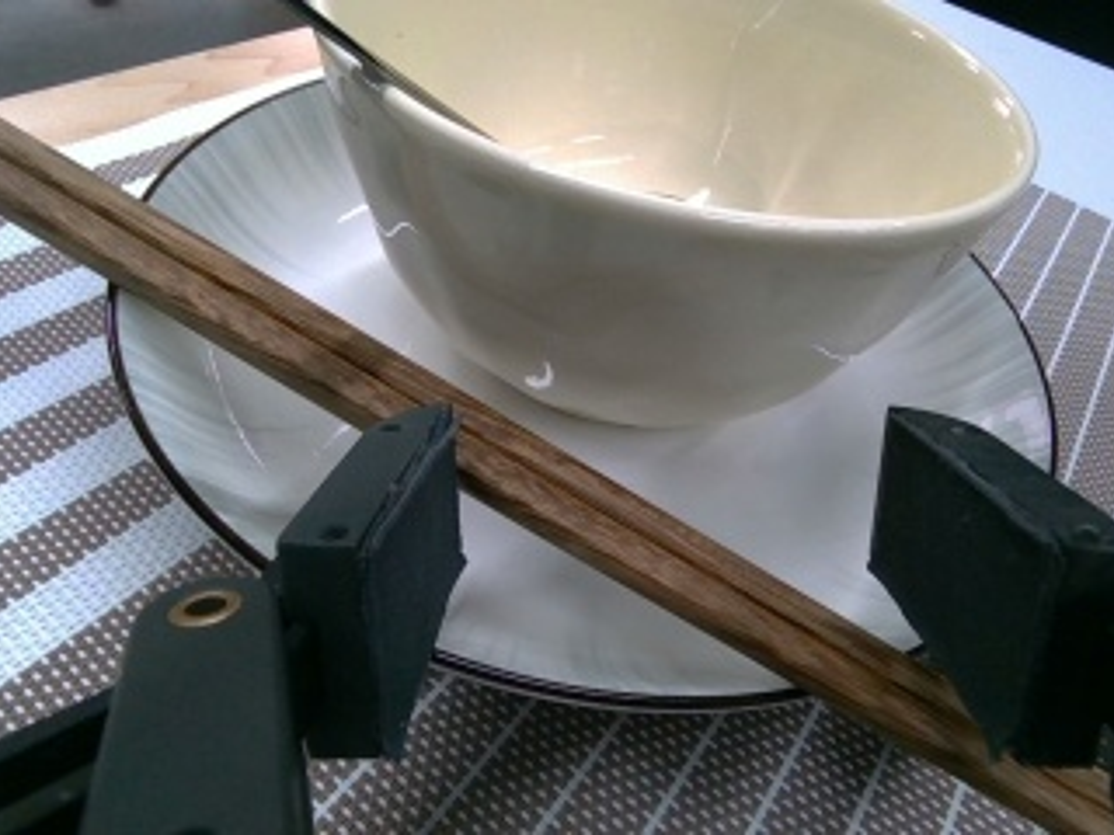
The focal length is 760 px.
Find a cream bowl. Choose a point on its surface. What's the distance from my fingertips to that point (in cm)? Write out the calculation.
Where the fingertips would meet: at (665, 467), depth: about 11.4 cm
Cream bowl: at (743, 165), depth: about 18.3 cm
Forward = object depth - fingertip depth = 18.3 - 11.4 = 6.9 cm
Right of the fingertips: about 2.5 cm
Down from the fingertips: about -6.9 cm
Straight-line distance = sqrt(forward^2 + right^2 + down^2) = sqrt(6.9^2 + 2.5^2 + (-6.9)^2) = 10.1 cm
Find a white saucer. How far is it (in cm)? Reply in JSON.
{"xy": [764, 478], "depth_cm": 15.3}
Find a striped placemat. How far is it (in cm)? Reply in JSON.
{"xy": [29, 530], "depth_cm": 12.4}
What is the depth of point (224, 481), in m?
0.108
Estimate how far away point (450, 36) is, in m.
0.152
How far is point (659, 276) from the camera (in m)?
0.096
